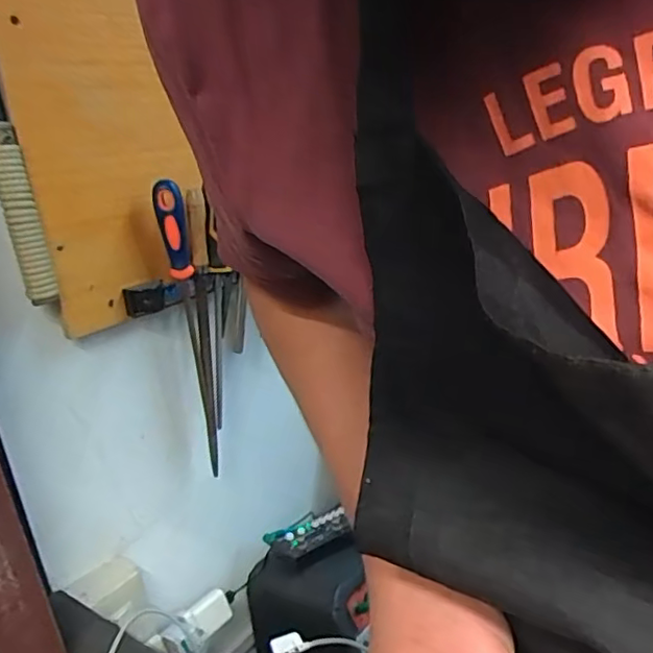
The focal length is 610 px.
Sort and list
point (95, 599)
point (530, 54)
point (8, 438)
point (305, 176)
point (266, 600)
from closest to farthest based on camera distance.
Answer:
point (530, 54) < point (305, 176) < point (8, 438) < point (95, 599) < point (266, 600)

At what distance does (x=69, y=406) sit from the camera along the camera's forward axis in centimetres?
63.3

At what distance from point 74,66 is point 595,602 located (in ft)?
1.964

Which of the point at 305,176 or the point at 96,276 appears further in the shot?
the point at 96,276

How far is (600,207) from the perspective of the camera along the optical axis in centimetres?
18.3

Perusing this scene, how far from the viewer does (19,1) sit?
530mm

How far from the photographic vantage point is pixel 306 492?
0.931 m

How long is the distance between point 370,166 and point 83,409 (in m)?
0.541

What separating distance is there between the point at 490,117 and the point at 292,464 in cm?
78.3

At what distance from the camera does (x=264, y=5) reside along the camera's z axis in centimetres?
22.5

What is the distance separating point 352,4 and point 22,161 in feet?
1.442

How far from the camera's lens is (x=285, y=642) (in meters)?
0.533

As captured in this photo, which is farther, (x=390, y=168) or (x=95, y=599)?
(x=95, y=599)

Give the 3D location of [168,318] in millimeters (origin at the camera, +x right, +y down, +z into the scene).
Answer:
(-185, -9, 712)

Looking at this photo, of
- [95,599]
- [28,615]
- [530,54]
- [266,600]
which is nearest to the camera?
[530,54]

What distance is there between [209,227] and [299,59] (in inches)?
18.15

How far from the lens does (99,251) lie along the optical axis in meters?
0.605

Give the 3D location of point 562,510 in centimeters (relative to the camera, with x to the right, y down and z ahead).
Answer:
(8.6, 6.7, 22.1)

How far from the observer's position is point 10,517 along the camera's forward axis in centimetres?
49.0

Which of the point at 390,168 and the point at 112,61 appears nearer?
the point at 390,168

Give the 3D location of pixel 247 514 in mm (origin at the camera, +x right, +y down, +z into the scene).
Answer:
(-108, 259, 834)

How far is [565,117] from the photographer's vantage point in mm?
177

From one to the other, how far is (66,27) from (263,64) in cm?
43.2
